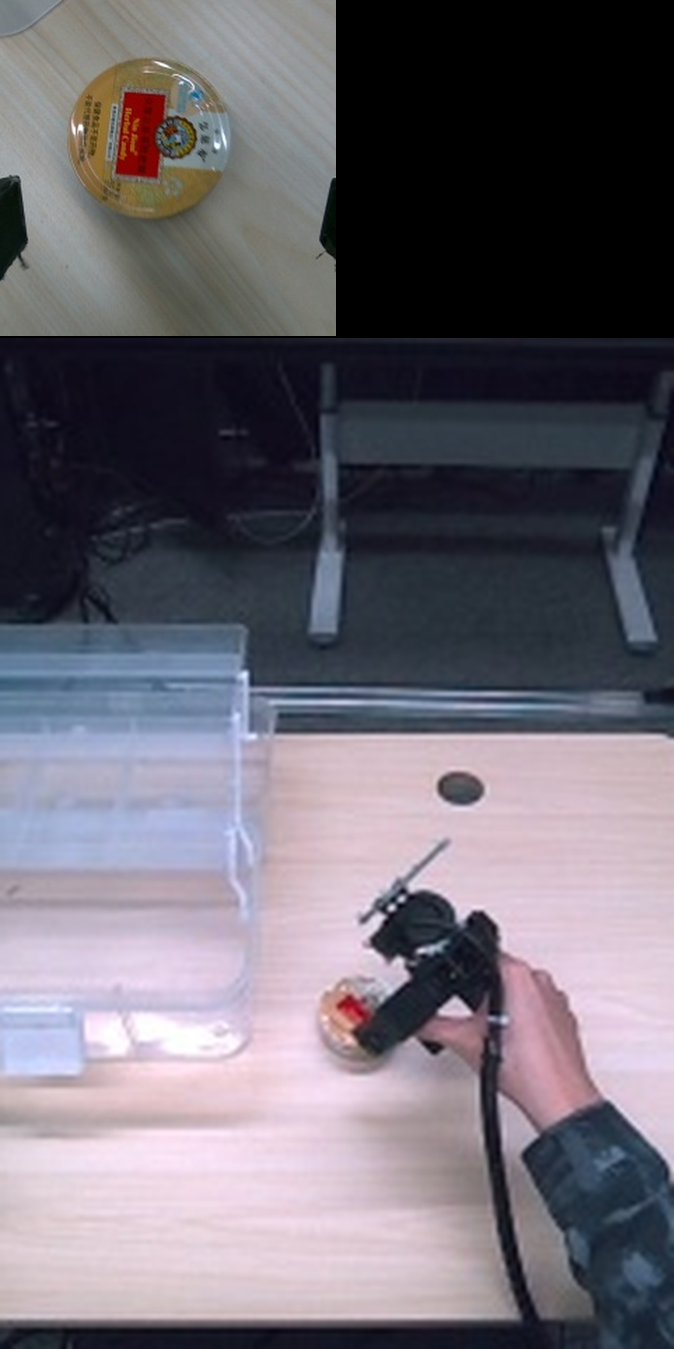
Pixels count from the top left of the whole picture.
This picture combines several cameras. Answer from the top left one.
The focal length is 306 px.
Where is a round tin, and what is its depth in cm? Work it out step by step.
Pixel: (150, 136)
Edge pixels: (70, 138), (229, 138)
Size in the image = 229 − 70 = 159 px
Actual size ≈ 7.1 cm
Depth = focal length × actual size ÷ size in the image = 306 × 7.1 ÷ 159 = 13.7 cm
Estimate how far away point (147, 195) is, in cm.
13.3
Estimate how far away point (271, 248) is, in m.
0.14
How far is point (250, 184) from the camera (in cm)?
14.7
